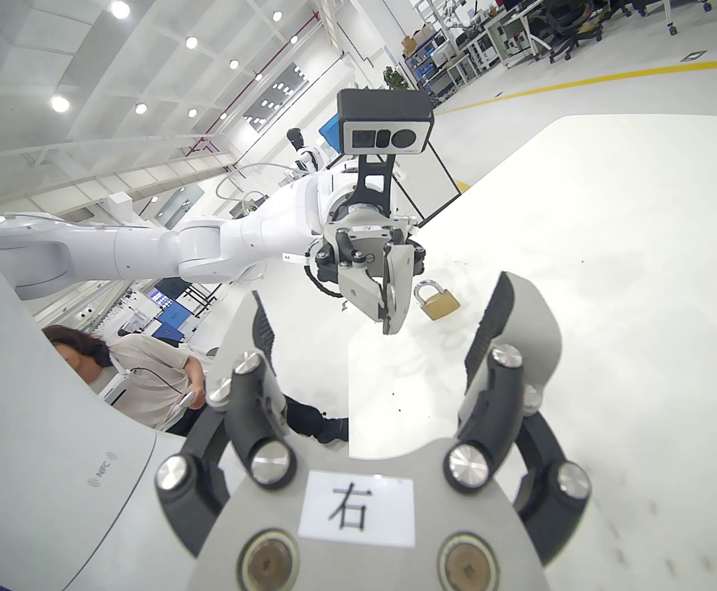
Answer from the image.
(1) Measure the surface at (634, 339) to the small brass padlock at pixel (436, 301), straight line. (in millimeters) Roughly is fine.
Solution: 200mm
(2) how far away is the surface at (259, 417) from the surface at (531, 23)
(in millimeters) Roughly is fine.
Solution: 4827mm
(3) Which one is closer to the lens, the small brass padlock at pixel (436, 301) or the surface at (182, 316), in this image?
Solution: the small brass padlock at pixel (436, 301)
